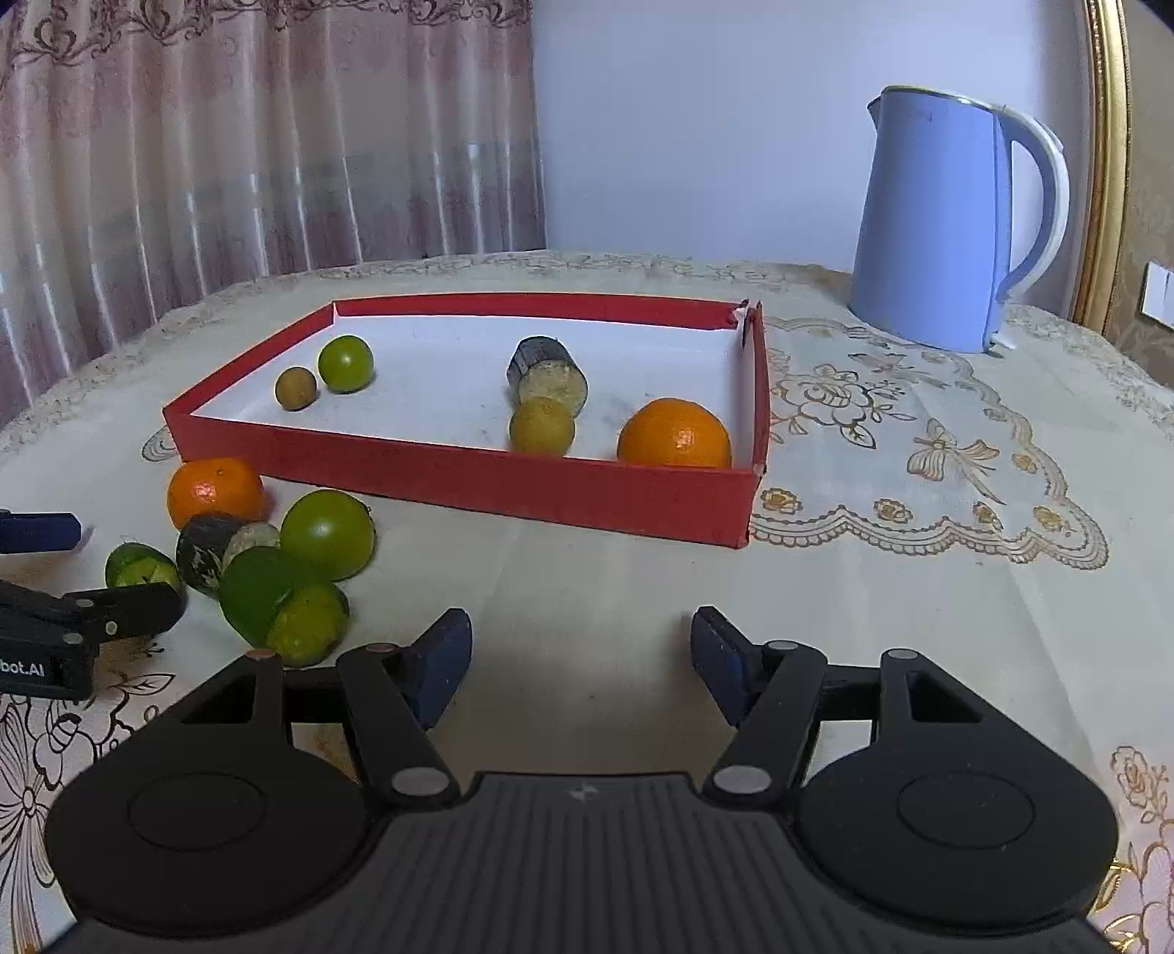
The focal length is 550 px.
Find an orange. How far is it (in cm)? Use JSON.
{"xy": [670, 432], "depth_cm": 19.5}
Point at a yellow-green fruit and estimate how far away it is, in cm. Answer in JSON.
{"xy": [540, 425], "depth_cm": 23.6}
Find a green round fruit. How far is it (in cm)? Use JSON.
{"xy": [328, 528], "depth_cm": 17.8}
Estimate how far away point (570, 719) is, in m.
0.144
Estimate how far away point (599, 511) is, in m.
0.204
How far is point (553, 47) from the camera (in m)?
1.008
